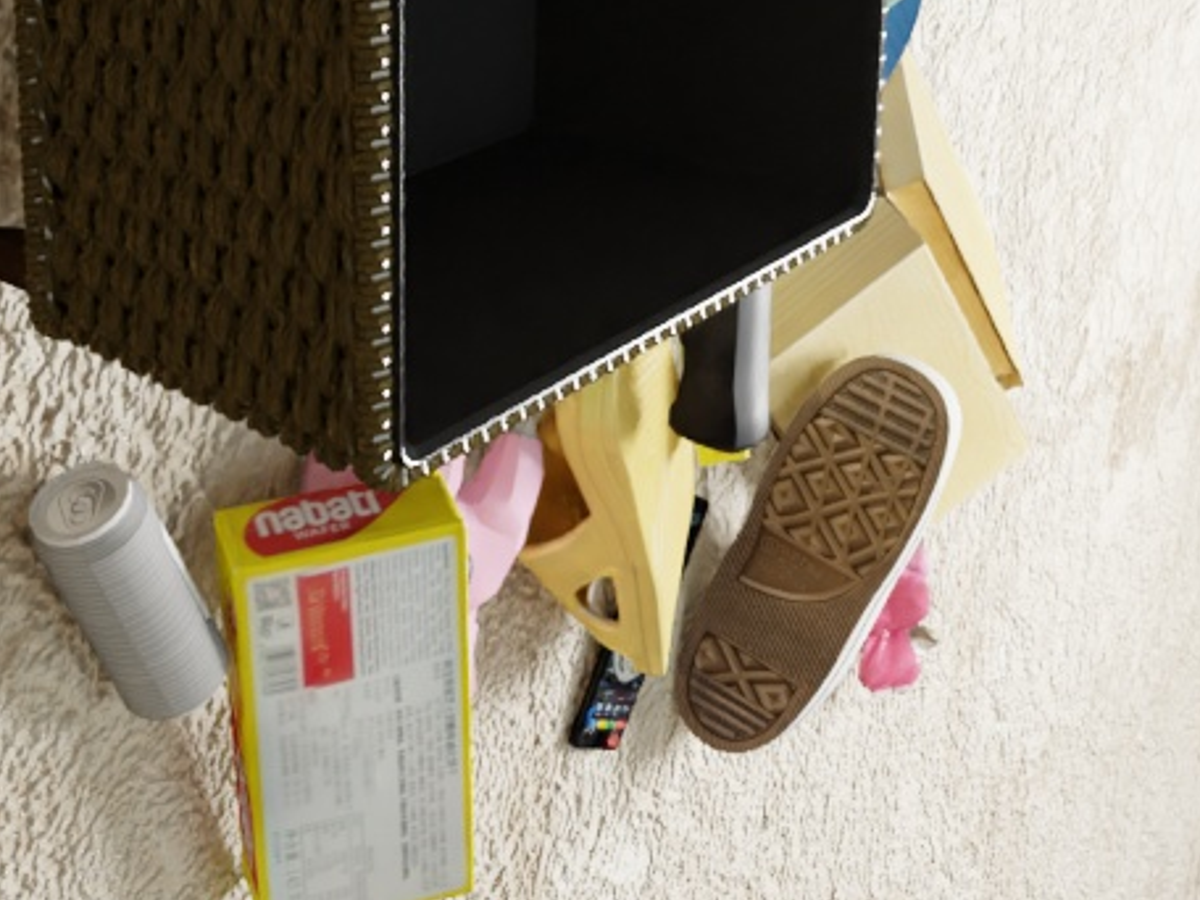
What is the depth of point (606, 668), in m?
1.252
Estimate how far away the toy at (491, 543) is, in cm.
103.4
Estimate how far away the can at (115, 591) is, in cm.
89.8
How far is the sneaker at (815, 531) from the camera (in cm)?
133.6
